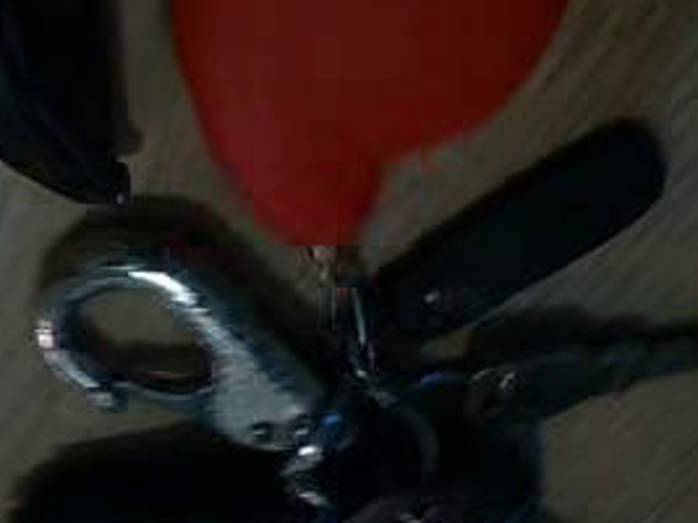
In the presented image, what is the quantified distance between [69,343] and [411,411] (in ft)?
0.152

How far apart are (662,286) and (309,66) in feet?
0.251

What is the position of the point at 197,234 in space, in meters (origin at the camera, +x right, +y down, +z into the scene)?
(-0.018, -0.003, 0.126)

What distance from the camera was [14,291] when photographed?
124mm

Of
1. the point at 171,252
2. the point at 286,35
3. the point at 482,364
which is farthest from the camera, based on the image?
the point at 482,364

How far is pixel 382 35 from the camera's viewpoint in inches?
3.50

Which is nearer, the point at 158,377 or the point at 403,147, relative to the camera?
the point at 403,147

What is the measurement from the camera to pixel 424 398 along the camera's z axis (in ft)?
0.468

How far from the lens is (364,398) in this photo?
5.42 inches

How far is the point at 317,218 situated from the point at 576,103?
4.1 cm

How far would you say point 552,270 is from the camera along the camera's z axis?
0.137 m

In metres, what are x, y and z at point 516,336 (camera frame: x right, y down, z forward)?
(0.024, 0.011, 0.147)

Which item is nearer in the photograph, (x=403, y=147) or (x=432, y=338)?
(x=403, y=147)

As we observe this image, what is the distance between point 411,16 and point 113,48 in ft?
0.124

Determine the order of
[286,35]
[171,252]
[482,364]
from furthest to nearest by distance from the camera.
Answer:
[482,364]
[171,252]
[286,35]

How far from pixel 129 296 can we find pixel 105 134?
3.4 centimetres

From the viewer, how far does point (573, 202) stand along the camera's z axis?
0.132 m

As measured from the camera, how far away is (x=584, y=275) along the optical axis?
14.3 centimetres

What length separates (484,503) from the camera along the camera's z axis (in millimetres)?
145

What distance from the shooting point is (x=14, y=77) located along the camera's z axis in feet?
0.251

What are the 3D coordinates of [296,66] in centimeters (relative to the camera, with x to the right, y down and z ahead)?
(-0.5, -1.7, 9.1)

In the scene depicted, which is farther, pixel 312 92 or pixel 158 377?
pixel 158 377

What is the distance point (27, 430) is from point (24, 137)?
0.064 metres
